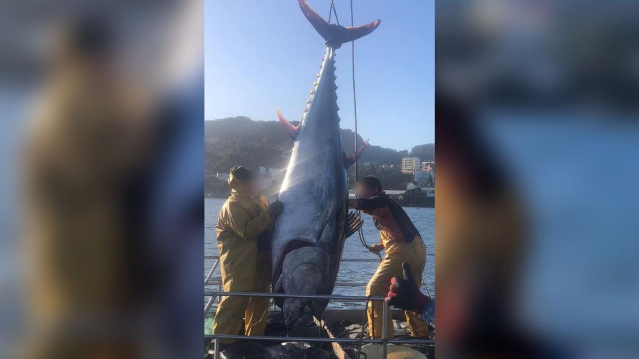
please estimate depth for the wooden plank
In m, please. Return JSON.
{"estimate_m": 5.11}

